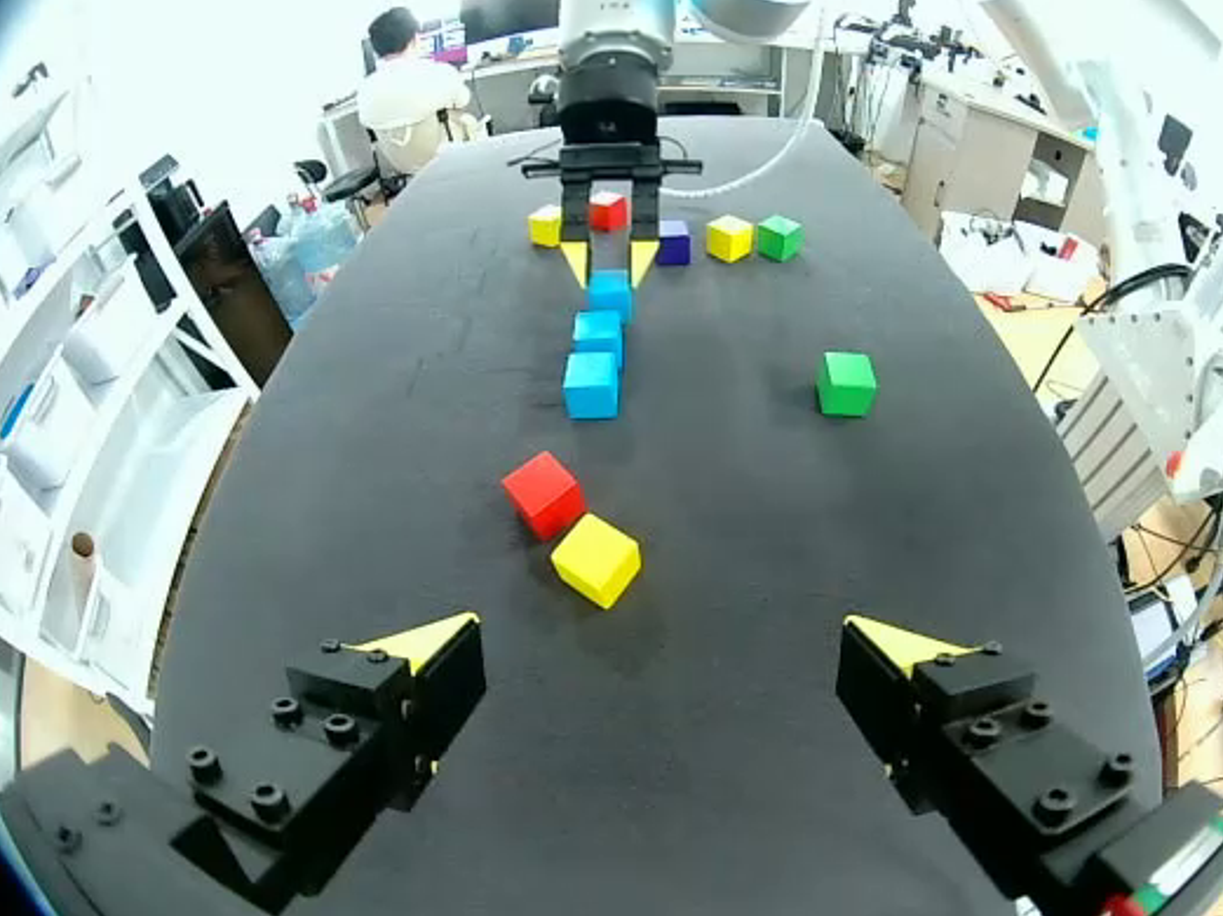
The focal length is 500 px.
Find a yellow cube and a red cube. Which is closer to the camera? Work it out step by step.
Yellow cube: at (595, 560), depth ≈ 22.9 cm
Red cube: at (543, 494), depth ≈ 25.4 cm
Comparison: 22.9 < 25.4
Answer: yellow cube
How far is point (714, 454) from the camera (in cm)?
29.9
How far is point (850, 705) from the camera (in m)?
0.09
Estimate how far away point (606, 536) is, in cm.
23.7
